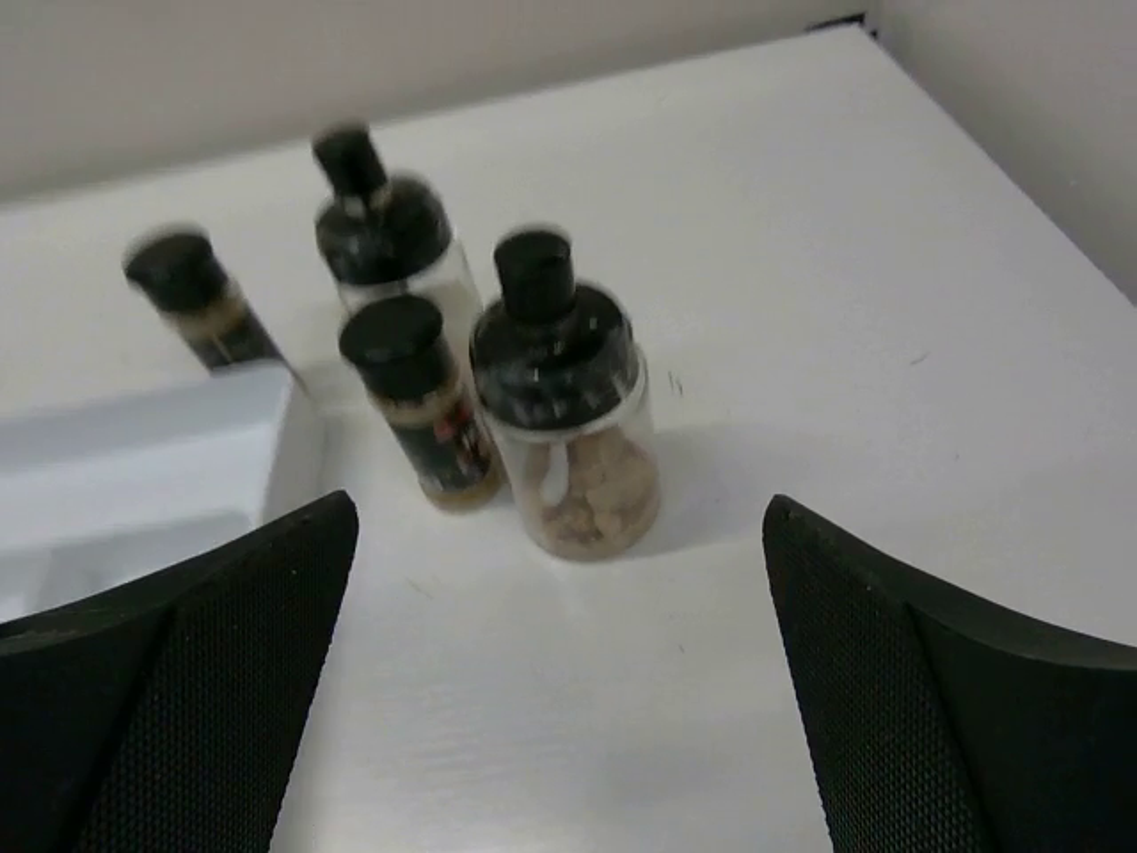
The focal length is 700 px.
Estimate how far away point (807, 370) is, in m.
0.35
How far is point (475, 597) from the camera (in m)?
0.30
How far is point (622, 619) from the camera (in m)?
0.28
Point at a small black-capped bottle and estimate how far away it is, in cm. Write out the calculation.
Position in the image: (393, 342)
Edges: (390, 425), (462, 382)
Span in pixels = sqrt((462 - 390)^2 + (425 - 382)^2) = 84 px
Real span ≈ 3.3 cm
Distance = focal length * real span / span in pixels = 700 * 3.3 / 84 = 27.5 cm
